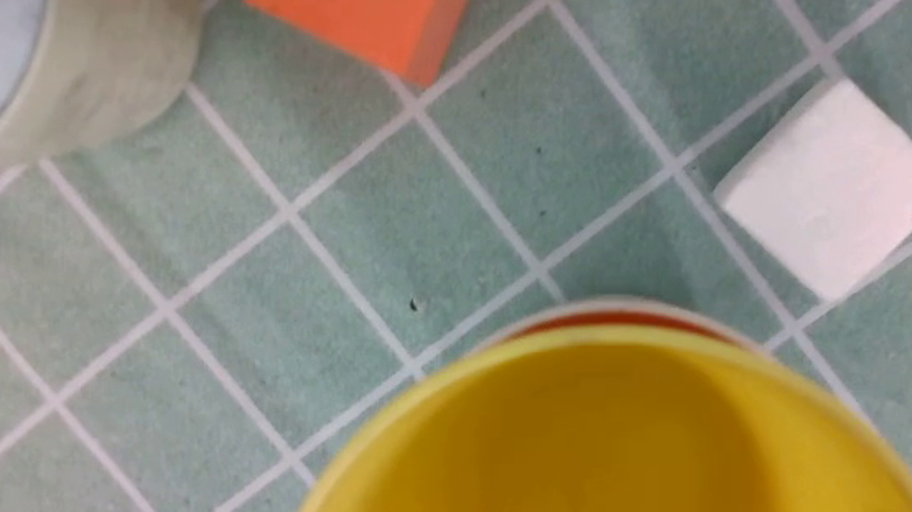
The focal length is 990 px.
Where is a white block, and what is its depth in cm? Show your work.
Location: (835, 185)
Edge pixels: (772, 253), (897, 124)
Span in the image = √((897 - 772)² + (253 - 124)²) = 180 px
Physical span ≈ 3.8 cm
Depth = focal length × physical span / span in the image = 990 × 3.8 / 180 = 20.9 cm
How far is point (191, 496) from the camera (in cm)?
28.2
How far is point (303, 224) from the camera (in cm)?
26.4
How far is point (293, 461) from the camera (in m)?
0.277
